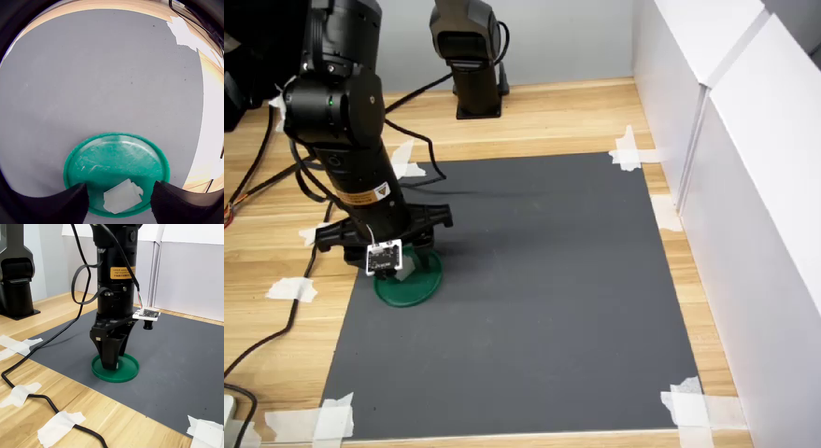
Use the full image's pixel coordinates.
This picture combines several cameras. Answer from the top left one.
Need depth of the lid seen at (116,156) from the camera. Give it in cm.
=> That's 8.9 centimeters.
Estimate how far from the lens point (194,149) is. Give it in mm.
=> The camera is 92 millimeters from point (194,149).
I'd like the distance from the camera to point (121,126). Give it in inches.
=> It's 3.7 inches away.
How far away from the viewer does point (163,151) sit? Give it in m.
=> It's 0.092 meters away.
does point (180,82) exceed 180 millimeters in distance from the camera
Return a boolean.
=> False
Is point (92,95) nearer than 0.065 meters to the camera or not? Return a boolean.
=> False
